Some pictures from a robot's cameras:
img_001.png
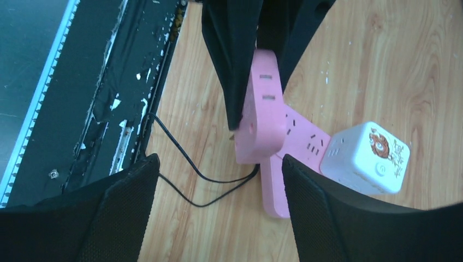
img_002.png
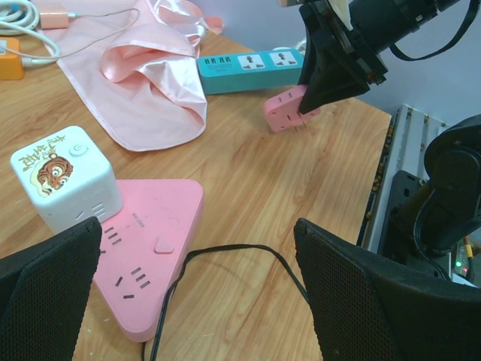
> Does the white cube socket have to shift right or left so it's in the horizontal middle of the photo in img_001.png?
Left
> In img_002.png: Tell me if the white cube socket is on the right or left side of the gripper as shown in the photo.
Left
